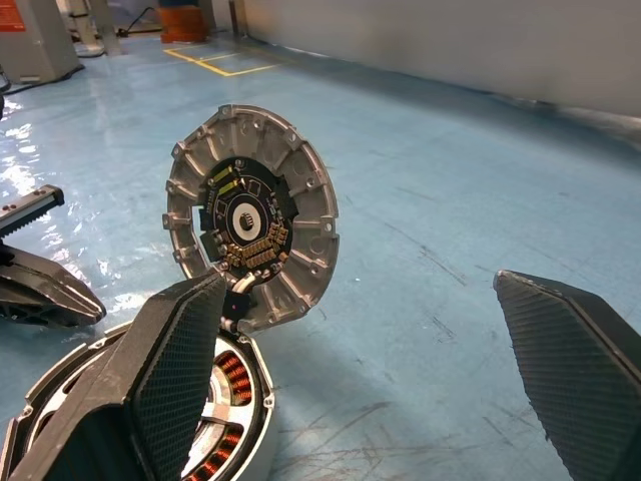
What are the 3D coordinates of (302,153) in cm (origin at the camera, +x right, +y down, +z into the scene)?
(-0.5, -3.2, 14.5)

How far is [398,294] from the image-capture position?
0.240 metres

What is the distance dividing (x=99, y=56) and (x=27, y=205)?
0.925 m

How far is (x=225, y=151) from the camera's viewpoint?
0.529ft

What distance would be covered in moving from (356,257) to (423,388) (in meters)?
0.105

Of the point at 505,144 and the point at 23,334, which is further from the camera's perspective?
the point at 505,144

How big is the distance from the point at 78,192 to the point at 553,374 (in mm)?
396

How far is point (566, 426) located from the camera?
75 mm

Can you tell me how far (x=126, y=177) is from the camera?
1.266ft

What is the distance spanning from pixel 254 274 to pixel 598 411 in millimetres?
126

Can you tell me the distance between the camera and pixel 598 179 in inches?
13.97

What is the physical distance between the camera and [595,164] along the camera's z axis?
0.380m

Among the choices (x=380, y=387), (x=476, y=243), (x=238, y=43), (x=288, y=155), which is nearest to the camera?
(x=288, y=155)

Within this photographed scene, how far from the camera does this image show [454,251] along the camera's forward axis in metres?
0.273

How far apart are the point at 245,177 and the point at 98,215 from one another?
0.223 meters

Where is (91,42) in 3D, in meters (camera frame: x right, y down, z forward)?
(-0.594, -0.531, 1.033)

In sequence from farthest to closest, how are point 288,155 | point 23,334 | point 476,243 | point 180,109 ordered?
point 180,109 → point 476,243 → point 23,334 → point 288,155

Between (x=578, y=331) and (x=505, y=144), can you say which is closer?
(x=578, y=331)

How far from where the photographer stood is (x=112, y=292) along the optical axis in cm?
24.7

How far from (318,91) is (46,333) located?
0.515 meters

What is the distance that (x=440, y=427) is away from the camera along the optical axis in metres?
0.171

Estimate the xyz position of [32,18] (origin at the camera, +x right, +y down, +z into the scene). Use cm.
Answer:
(-52.0, -41.2, 71.6)

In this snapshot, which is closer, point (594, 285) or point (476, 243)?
point (594, 285)
